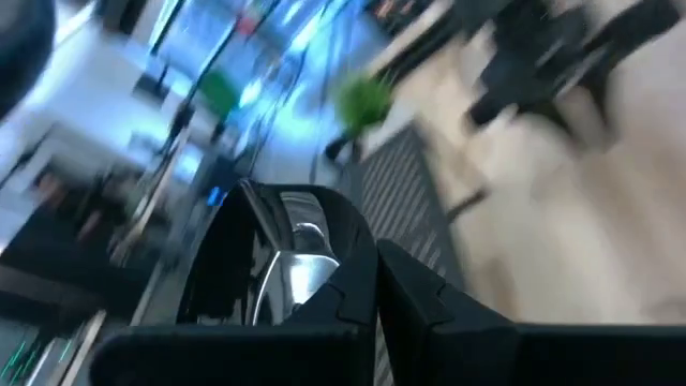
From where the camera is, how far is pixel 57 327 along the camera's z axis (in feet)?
9.381

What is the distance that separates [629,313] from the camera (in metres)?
0.275

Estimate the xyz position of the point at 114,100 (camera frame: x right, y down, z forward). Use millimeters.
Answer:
(-2439, -1016, 3629)

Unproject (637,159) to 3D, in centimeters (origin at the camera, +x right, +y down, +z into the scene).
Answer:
(27.5, -3.5, 32.4)

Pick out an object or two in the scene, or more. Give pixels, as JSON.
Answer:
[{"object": "glossy black mini plate", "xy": [282, 268]}]

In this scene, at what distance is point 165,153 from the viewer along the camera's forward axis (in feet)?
12.295

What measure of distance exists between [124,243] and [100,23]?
7.531 feet

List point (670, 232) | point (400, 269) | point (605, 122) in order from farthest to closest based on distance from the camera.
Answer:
point (605, 122) > point (670, 232) > point (400, 269)

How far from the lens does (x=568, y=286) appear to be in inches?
12.46

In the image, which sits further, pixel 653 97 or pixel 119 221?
pixel 119 221

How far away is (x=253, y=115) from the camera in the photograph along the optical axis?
13.707 ft

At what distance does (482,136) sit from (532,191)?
126mm

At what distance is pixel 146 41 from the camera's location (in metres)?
3.726

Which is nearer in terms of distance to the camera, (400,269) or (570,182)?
(400,269)

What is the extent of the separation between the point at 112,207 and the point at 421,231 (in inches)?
154.15

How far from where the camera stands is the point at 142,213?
3387mm

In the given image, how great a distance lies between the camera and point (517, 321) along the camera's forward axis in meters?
0.337

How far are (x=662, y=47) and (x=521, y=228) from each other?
0.765 ft
